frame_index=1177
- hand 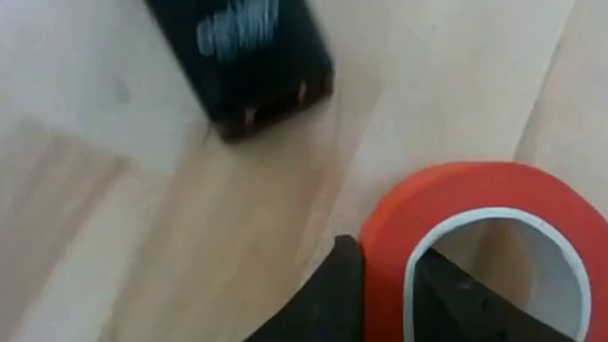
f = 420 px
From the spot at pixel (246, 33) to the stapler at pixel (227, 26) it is 4 mm.
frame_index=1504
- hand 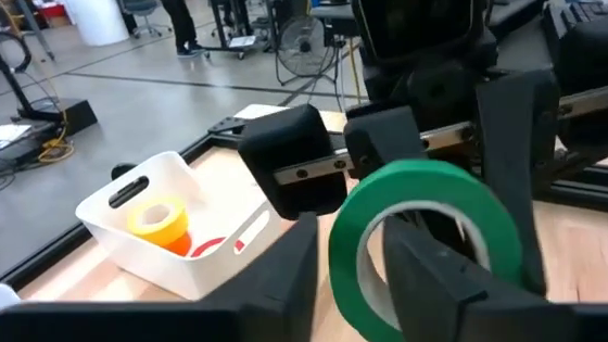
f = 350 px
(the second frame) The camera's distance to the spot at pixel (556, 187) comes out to 412 mm.
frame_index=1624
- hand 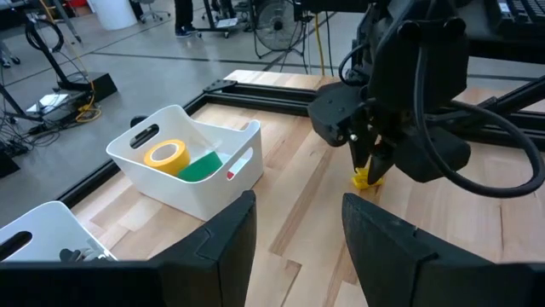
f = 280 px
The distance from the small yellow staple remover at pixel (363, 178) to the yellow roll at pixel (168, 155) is 284 mm.
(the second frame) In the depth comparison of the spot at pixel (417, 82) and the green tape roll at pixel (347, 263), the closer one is the green tape roll at pixel (347, 263).
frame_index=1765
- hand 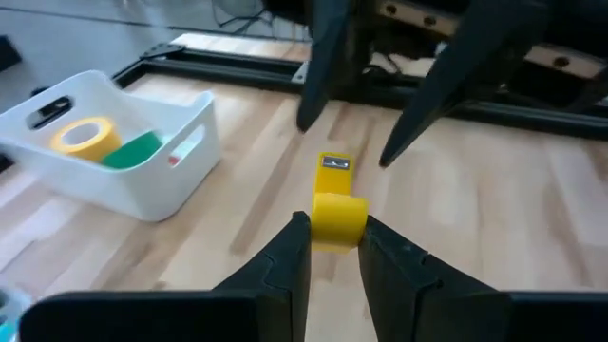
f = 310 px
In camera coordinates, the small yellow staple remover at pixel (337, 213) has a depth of 98 mm.
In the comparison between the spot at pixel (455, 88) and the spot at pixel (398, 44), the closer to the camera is the spot at pixel (455, 88).
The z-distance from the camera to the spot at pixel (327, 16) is 144 mm.
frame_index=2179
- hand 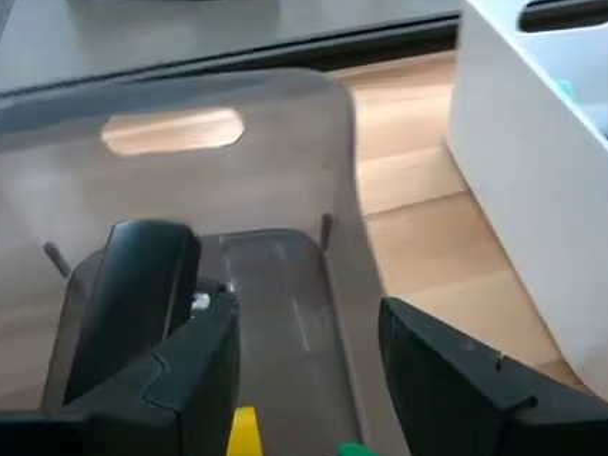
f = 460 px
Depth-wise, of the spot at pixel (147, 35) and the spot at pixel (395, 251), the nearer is the spot at pixel (395, 251).
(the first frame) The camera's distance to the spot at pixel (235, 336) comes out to 130 mm.
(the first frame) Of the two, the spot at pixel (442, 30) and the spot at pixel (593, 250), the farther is the spot at pixel (442, 30).
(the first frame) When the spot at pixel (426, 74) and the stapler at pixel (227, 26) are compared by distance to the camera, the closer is the stapler at pixel (227, 26).
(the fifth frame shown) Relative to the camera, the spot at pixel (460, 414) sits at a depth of 71 mm.
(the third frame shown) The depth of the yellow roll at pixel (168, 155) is 414 mm.
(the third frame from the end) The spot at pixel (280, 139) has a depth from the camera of 484 mm.
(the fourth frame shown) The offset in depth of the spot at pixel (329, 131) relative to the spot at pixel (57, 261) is 129 mm.
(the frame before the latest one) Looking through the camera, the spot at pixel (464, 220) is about 317 mm away.
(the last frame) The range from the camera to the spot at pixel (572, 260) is 180 mm.
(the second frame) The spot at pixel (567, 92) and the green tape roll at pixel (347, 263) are 124 mm apart.
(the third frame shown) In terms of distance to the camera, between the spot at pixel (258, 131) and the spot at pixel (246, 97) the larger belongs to the spot at pixel (246, 97).
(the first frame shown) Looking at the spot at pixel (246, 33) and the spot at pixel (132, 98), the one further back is the spot at pixel (132, 98).
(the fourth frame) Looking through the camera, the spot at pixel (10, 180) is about 357 mm away.
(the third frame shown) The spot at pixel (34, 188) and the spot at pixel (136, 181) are 2126 mm apart.
